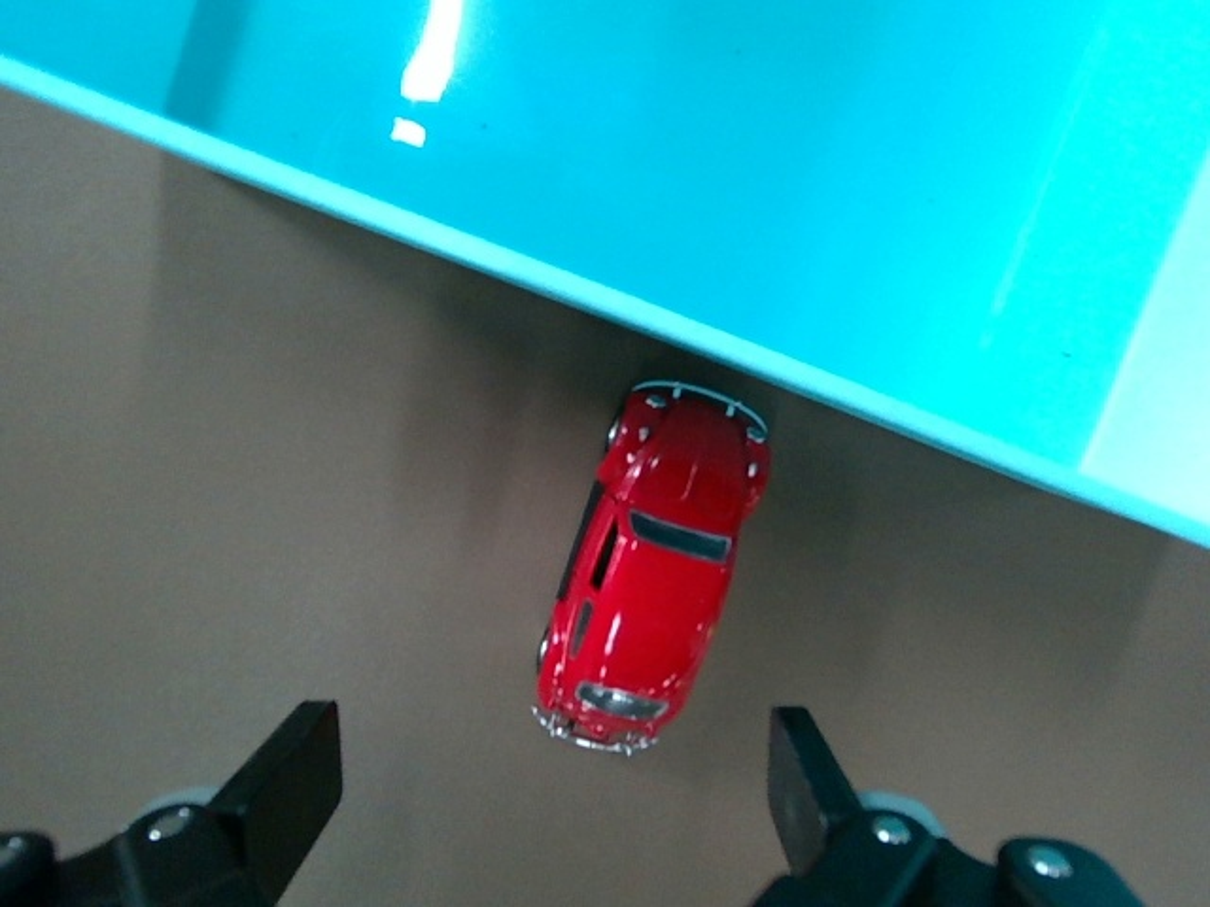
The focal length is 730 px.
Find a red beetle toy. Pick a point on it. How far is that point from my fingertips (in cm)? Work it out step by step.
Where the fingertips would meet: pixel (561, 722), depth ≈ 16.4 cm
Red beetle toy: pixel (683, 473), depth ≈ 21.1 cm
Ahead = object depth - fingertip depth = 21.1 - 16.4 = 4.7 cm
Right of the fingertips ≈ 3.2 cm
Down from the fingertips ≈ -5.5 cm
Straight-line distance = sqrt(ahead^2 + right^2 + down^2) = sqrt(4.7^2 + 3.2^2 + (-5.5)^2) = 7.9 cm
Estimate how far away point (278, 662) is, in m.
0.223
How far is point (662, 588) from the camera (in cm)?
20.6
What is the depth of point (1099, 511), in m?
0.253
